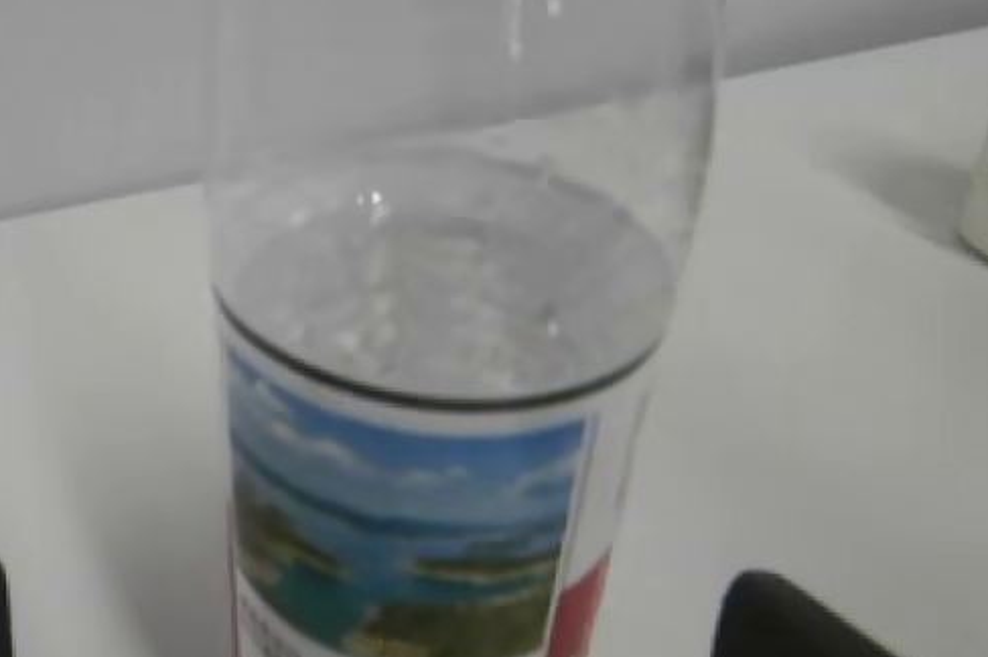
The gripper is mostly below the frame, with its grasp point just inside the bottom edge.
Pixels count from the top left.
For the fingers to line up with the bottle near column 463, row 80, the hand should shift 5 cm right.
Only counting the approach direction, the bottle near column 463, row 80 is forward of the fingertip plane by 38 cm.
